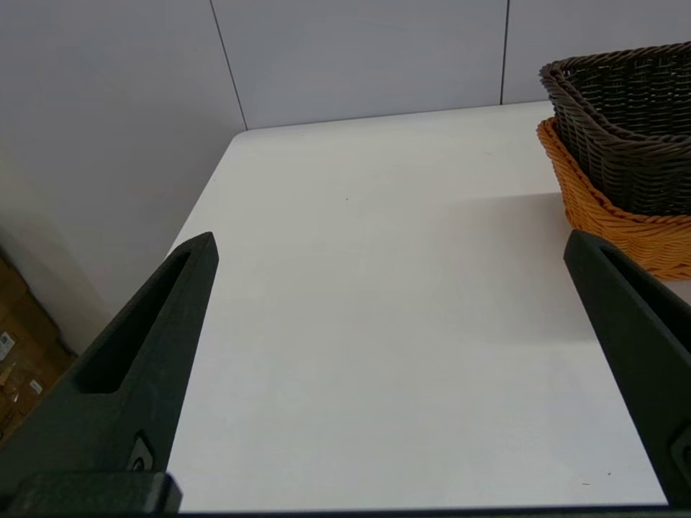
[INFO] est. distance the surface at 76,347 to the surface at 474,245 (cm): 103.5
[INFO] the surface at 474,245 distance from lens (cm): 45.2
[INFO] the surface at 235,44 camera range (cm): 64.9
